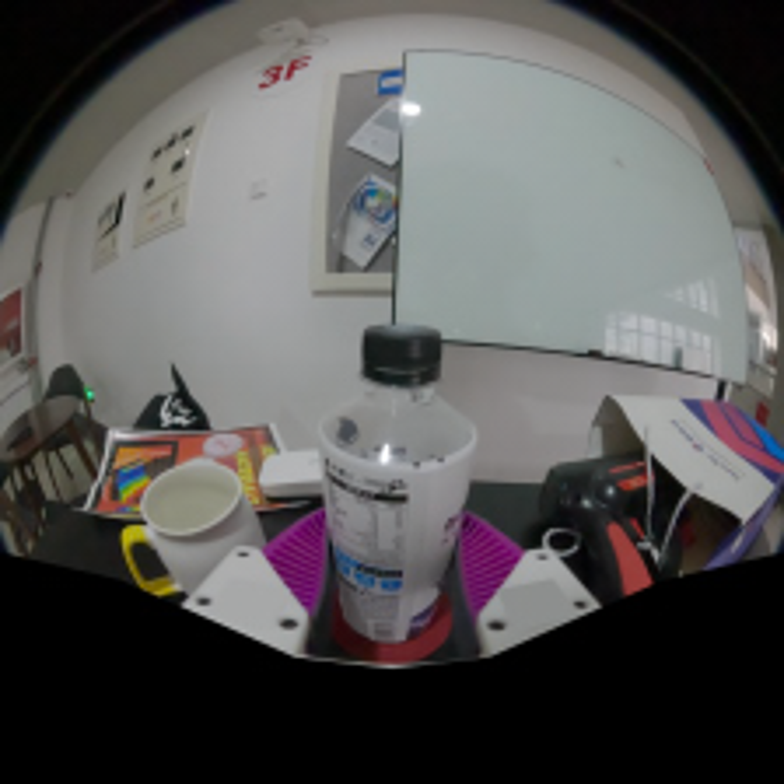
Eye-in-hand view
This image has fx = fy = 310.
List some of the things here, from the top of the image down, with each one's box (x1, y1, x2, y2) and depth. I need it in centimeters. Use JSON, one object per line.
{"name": "black cap", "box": [364, 326, 441, 388], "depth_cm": 10.2}
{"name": "black red power drill", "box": [539, 452, 682, 606], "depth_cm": 20.4}
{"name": "white mug", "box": [122, 458, 266, 595], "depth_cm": 17.2}

